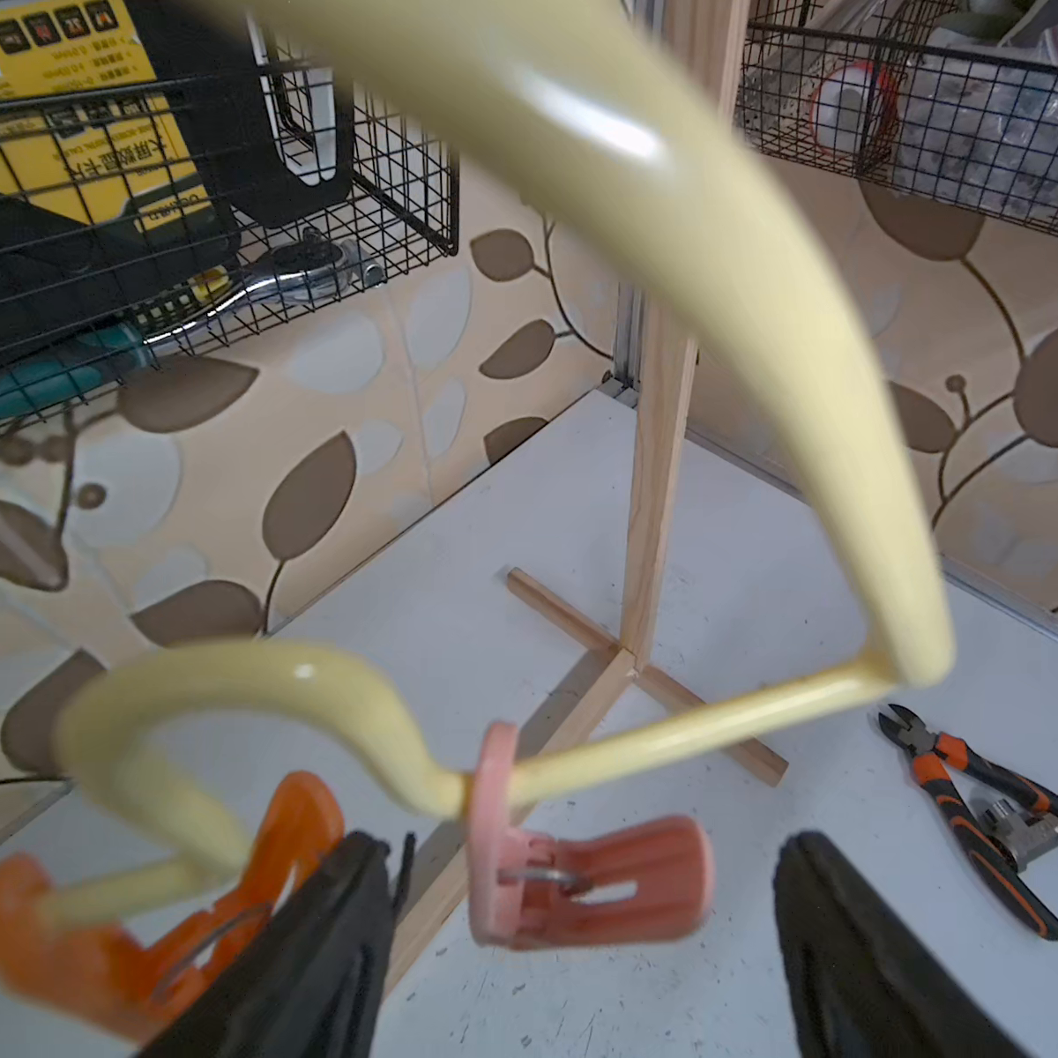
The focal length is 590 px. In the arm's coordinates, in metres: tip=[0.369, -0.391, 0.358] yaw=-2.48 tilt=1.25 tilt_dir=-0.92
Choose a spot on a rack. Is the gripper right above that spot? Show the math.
Rack: pixel (1009, 137)
Going straight down, the gripper lands: below the picture
Gap right in the picture ≈ 0.219 m
Gap up in the picture ≈ 0.319 m
Picture right, in the arm's axes = (cos(yaw), sin(yaw)) = (cos(-2.48), sin(-2.48)) = (-0.789, -0.614)
Picture up, in the arm's axes = (-sin(yaw), cos(yaw)) = (0.614, -0.789)
Move = gap right × picture right + gap up × picture up = 0.219 × (-0.789, -0.614) + 0.319 × (0.614, -0.789) = (0.023, -0.386) m
Target = tip + move = (0.369, -0.391) + (0.023, -0.386) = (0.392, -0.777) m
Length of the move = √(0.023² + (-0.386)²) = 0.387 m
Lined up (within 0.02 m)? 0.387 ≥ 0.02, so no
